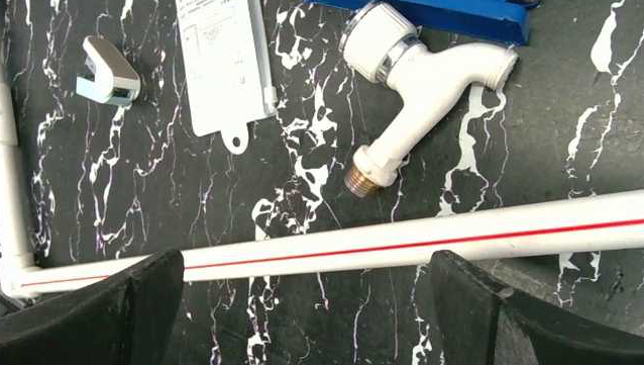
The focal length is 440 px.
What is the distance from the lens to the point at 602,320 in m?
0.206

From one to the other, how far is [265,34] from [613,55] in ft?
0.692

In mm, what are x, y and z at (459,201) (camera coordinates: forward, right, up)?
(243, 77, -11)

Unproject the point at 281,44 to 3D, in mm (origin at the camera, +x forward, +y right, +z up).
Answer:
(306, -28, 94)

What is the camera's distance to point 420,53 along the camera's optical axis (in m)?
0.229

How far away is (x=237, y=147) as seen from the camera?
330 millimetres

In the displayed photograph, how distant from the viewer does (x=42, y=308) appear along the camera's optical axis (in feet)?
0.292

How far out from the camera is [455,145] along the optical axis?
244 mm

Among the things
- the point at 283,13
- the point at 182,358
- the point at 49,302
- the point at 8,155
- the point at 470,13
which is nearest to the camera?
the point at 49,302

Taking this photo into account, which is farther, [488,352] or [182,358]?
[182,358]

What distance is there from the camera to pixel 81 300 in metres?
0.094

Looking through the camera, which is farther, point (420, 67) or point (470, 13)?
point (420, 67)

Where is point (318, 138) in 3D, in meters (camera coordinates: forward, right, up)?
(0.292, -0.002, 0.029)

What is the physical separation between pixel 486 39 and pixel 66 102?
0.413 meters

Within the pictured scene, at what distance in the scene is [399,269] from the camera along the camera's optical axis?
10.35 inches

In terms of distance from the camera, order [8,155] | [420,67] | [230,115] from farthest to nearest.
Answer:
[8,155] → [230,115] → [420,67]

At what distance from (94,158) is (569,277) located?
417mm

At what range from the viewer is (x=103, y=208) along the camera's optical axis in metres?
0.426

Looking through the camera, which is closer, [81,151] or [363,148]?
[363,148]

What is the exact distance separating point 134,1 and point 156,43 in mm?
49

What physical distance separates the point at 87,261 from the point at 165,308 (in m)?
0.373

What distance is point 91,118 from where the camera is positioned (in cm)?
43.2

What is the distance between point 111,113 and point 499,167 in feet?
1.138
